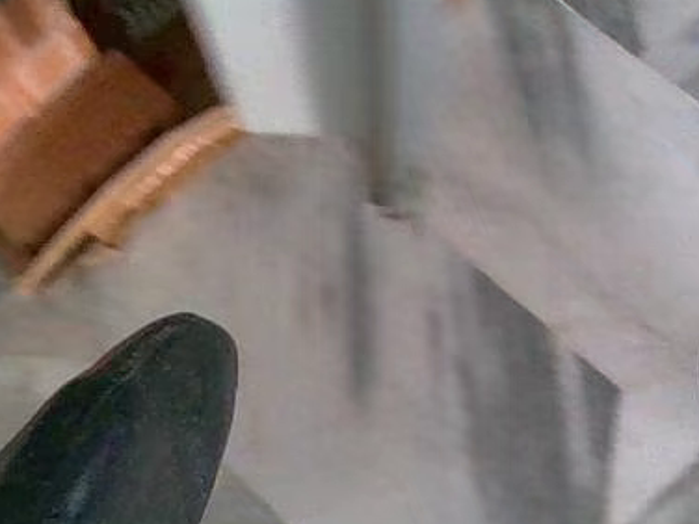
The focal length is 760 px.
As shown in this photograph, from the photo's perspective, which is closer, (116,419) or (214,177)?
(116,419)

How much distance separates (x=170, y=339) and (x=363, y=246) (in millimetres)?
690

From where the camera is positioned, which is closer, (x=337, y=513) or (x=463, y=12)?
(x=337, y=513)

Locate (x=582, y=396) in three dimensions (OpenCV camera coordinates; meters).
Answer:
(0.232, 0.134, 0.721)

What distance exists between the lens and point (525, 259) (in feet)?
2.531

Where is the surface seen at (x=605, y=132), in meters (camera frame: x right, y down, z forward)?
(0.283, -0.142, 0.820)

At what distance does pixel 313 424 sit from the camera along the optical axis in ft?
2.348

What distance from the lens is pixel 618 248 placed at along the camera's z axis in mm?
774

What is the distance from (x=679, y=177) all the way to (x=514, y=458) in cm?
36.1

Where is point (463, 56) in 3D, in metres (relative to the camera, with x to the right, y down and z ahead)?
(0.130, -0.230, 0.854)

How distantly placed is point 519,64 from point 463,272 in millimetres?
259

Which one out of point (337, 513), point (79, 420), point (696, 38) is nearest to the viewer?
point (79, 420)

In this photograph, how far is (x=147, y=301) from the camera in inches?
29.87

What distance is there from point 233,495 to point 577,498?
32.6 cm

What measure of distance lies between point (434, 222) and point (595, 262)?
175 millimetres

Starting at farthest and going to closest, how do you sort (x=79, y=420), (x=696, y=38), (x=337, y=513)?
(x=696, y=38)
(x=337, y=513)
(x=79, y=420)

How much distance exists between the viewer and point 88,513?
0.062m

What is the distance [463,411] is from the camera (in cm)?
71.8

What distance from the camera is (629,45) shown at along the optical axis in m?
0.855

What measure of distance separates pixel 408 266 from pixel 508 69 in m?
0.263

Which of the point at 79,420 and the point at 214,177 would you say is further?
the point at 214,177

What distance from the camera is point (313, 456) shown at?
705 mm

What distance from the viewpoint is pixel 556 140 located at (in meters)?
0.817
